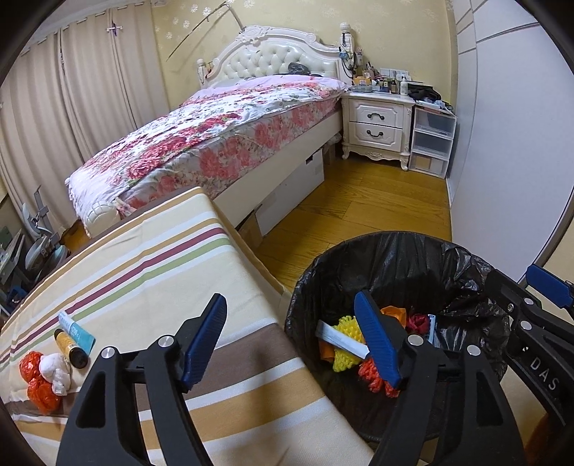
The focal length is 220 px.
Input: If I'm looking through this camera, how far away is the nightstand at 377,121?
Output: Close to 131.4 cm.
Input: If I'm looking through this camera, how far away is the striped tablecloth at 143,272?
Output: Close to 19.2 cm.
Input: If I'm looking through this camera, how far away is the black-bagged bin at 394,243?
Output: Close to 28.5 cm.
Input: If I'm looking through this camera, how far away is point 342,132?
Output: Close to 154.7 cm.
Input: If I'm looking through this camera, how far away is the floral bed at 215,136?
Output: Close to 63.2 cm.
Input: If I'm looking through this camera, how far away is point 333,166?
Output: Close to 159.1 cm.
